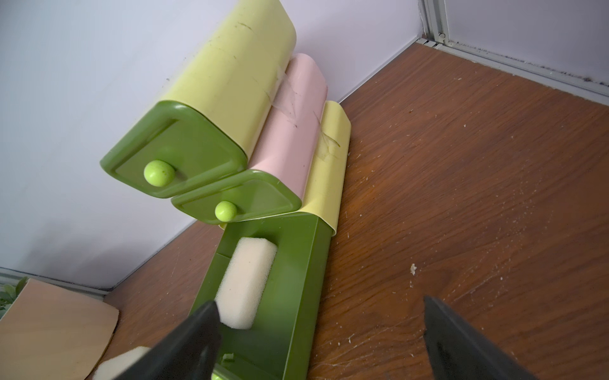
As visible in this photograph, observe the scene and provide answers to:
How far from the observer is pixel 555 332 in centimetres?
15.0

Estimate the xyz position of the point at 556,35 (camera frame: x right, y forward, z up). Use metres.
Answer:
(0.302, 0.262, 0.178)

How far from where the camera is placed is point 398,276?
0.751ft

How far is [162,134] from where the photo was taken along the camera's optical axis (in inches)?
7.00

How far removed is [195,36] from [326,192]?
1.153ft

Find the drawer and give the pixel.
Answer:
(296, 279)

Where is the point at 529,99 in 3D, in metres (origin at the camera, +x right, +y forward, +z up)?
(0.259, 0.253, 0.101)

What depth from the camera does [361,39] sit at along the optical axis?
44.2 cm

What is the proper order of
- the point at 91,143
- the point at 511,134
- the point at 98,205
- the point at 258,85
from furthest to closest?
the point at 98,205
the point at 91,143
the point at 511,134
the point at 258,85

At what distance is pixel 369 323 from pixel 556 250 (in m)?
0.17

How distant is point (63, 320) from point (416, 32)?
0.97 metres

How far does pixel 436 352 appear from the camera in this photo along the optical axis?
0.09 metres

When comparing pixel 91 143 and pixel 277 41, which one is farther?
pixel 91 143

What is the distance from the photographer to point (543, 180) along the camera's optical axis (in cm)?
20.5

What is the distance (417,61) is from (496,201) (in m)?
0.31

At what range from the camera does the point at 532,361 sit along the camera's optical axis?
14.9 cm

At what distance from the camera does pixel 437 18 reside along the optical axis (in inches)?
16.91

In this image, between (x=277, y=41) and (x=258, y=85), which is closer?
(x=258, y=85)
